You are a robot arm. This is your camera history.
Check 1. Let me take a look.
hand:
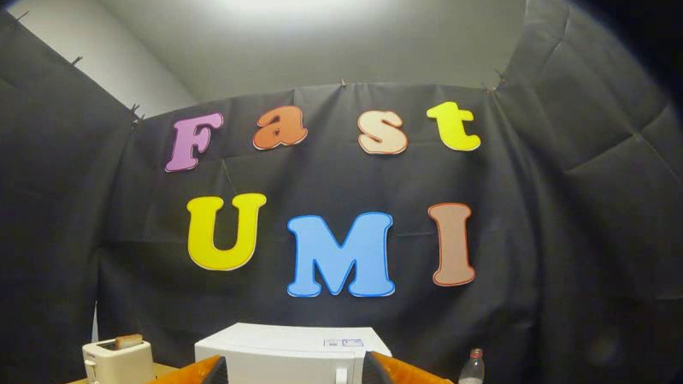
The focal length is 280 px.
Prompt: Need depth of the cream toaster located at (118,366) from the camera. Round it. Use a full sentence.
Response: Seen from the camera, the cream toaster located at (118,366) lies at a depth of 0.39 m.

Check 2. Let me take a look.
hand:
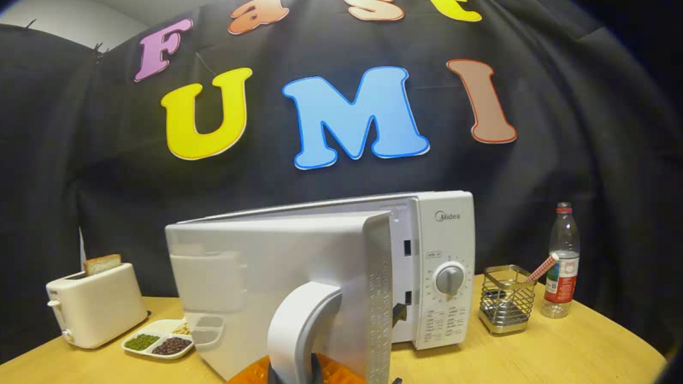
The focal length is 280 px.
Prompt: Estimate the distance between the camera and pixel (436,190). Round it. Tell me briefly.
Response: The range from the camera to pixel (436,190) is 0.66 m.

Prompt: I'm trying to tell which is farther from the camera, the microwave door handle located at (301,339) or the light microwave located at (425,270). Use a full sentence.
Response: Between the microwave door handle located at (301,339) and the light microwave located at (425,270), the greater distance from the camera belongs to the light microwave.

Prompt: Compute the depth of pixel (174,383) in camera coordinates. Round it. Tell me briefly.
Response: Pixel (174,383) sits 0.24 m from the camera.

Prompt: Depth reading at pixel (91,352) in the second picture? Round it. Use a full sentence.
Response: From where the picture was taken, pixel (91,352) in the second picture is about 0.27 m away.

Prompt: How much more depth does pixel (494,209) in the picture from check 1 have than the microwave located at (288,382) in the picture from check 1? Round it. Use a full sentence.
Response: Relative to the camera, pixel (494,209) in the picture from check 1 is deeper than the microwave located at (288,382) in the picture from check 1 by 0.48 m.

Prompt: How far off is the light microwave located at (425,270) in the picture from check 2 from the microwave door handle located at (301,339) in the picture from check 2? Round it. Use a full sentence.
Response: The Euclidean distance from the microwave door handle located at (301,339) in the picture from check 2 to the light microwave located at (425,270) in the picture from check 2 measures 0.25 m.

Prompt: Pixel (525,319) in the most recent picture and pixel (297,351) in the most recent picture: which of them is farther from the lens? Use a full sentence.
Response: In terms of distance to the camera, between pixel (525,319) in the most recent picture and pixel (297,351) in the most recent picture the larger belongs to pixel (525,319) in the most recent picture.

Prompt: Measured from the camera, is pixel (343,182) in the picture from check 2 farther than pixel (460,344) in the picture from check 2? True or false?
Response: true

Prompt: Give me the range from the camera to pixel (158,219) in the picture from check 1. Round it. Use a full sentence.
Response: The scene depth at pixel (158,219) in the picture from check 1 is 0.93 m.

